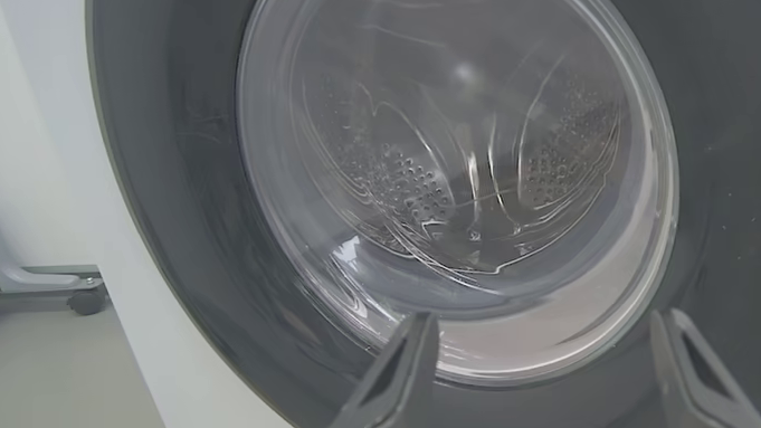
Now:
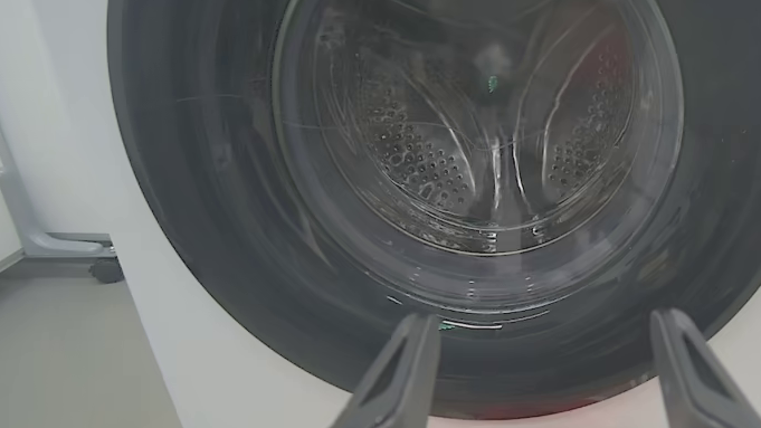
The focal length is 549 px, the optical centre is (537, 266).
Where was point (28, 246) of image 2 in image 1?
[3, 281]
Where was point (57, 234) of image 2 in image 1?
[32, 268]
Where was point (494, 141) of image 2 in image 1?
[470, 155]
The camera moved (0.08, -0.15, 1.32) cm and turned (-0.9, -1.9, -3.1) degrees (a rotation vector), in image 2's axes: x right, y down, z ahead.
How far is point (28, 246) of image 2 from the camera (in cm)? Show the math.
Match in image 1: (3, 281)
Lens distortion: too large to triangulate
Estimated depth ≈ 94.2 cm
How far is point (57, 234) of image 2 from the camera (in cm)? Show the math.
Match in image 1: (32, 268)
Lens distortion: too large to triangulate
Estimated depth ≈ 95.8 cm
